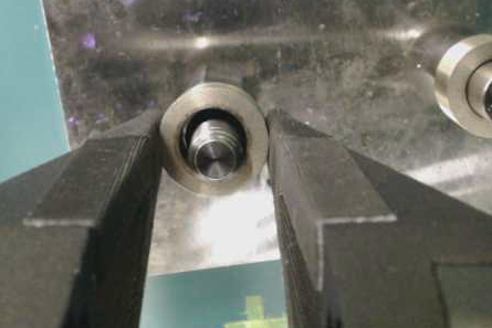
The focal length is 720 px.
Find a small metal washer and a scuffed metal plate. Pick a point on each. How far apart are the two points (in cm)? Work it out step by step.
Small metal washer: pixel (208, 95), depth: about 16.4 cm
Scuffed metal plate: pixel (306, 3), depth: about 19.9 cm
Offset across the image: about 3.7 cm
Depth offset = 19.9 - 16.4 = 3.5 cm
Total distance = sqrt(offset across the image^2 + depth offset^2) = sqrt(3.7^2 + 3.5^2) = 5.1 cm
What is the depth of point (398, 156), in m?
0.209
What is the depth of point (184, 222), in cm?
21.3
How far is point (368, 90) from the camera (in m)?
0.204
